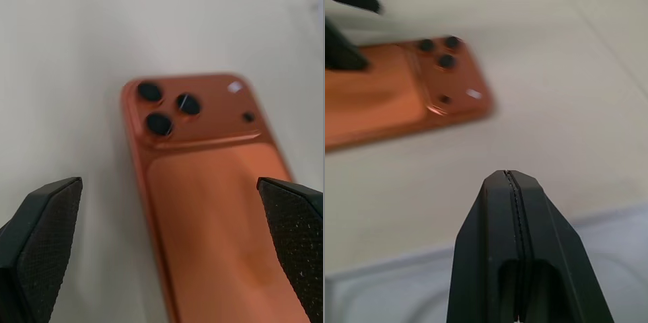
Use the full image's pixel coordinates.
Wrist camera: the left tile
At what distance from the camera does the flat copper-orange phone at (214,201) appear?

11.0cm.

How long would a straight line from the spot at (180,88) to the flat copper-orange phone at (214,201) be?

5.8cm.

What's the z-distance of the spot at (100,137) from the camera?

12.4cm.

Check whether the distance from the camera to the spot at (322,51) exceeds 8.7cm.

Yes.

